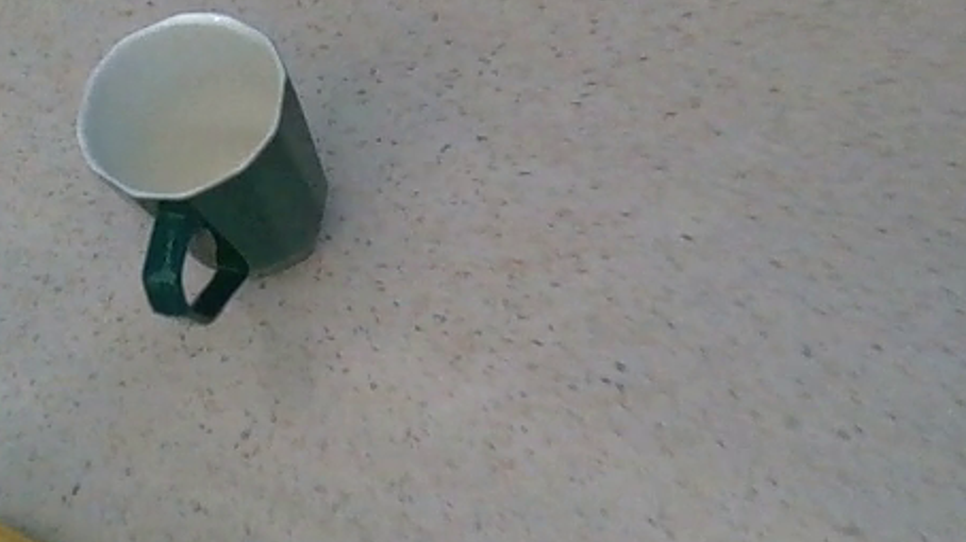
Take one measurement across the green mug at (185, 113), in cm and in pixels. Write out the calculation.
Actual span ~ 11.0 cm
Edges: (148, 28), (254, 272)
Span in pixels = sqrt((254 - 148)**2 + (272 - 28)**2) = 266 px
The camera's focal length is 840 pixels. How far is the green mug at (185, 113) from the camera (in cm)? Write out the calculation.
Depth = focal length * actual span / span in pixels = 840 * 11.0 / 266 = 34.7 cm
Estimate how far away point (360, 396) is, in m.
0.381
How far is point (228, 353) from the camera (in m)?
0.400
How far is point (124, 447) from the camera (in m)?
0.392
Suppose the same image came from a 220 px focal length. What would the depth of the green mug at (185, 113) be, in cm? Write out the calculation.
Depth = focal length * actual span / span in pixels = 220 * 11.0 / 266 = 9.1 cm
